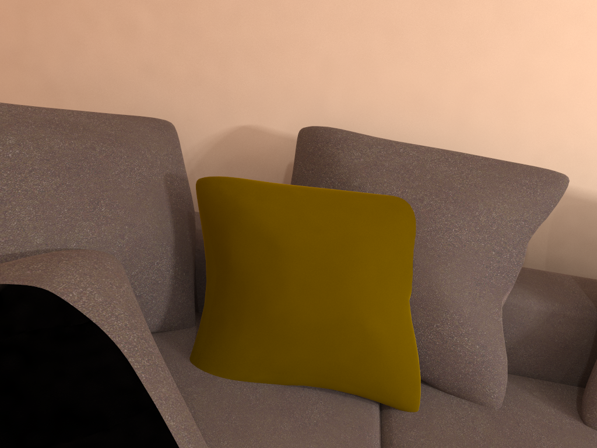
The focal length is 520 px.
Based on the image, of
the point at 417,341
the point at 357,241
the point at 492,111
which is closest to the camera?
the point at 357,241

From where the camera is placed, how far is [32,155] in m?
1.13

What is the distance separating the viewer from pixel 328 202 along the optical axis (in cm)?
127

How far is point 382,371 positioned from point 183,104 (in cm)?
114

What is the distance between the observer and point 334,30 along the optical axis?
166 centimetres

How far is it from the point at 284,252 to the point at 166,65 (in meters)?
0.95

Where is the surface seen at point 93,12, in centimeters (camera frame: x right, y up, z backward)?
(-69, 71, -174)

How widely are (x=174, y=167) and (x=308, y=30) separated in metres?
0.63

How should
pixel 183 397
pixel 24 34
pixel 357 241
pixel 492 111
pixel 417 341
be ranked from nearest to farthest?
pixel 183 397
pixel 357 241
pixel 417 341
pixel 492 111
pixel 24 34

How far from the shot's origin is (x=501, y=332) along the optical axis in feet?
4.21

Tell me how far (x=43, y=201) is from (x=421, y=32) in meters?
1.20

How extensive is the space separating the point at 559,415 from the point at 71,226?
123cm

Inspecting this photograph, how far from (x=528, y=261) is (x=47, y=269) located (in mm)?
1542

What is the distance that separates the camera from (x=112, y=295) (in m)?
0.97

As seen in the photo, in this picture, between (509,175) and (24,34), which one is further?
(24,34)

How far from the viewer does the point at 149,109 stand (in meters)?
1.83

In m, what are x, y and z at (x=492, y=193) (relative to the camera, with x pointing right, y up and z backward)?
(0.51, 0.08, -1.34)

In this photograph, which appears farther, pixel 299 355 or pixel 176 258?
pixel 176 258

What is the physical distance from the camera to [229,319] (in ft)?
3.94

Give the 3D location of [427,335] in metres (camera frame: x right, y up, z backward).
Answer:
(0.32, -0.27, -1.27)

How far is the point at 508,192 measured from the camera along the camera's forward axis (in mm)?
1350

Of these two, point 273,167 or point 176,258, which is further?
point 273,167

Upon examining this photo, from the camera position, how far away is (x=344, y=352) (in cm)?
116
